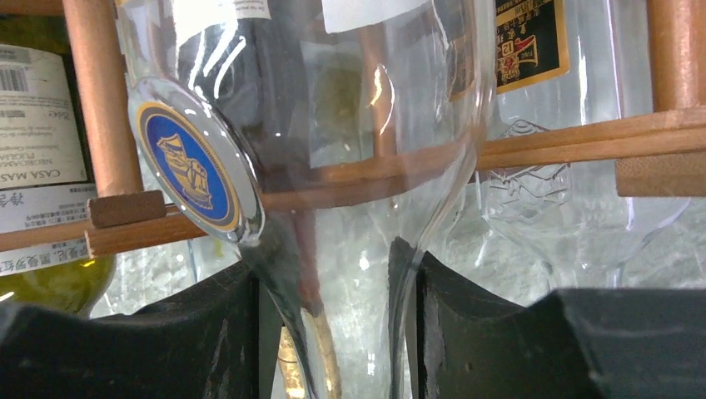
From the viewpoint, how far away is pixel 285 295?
0.311 feet

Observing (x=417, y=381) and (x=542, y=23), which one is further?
(x=542, y=23)

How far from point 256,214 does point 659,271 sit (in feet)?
1.077

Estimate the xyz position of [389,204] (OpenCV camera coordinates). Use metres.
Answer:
(0.007, 0.001, 0.085)

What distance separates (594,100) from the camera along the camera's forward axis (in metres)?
0.120

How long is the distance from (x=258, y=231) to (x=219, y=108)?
2.8 cm

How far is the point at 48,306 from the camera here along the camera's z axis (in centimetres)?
21.1

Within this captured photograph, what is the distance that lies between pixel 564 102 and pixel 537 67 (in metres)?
0.016

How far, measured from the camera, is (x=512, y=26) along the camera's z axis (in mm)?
137

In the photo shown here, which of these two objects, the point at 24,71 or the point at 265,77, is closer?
the point at 265,77

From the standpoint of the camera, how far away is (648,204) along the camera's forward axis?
0.402 feet

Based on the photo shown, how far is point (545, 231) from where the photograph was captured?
0.469 ft

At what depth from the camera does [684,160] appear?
0.071 m

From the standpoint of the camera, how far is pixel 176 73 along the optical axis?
7.1 centimetres

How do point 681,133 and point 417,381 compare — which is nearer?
point 681,133

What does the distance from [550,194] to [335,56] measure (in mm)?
103

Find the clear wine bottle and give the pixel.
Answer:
(333, 150)

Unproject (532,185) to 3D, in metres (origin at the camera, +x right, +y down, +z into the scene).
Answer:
(0.067, -0.005, 0.140)
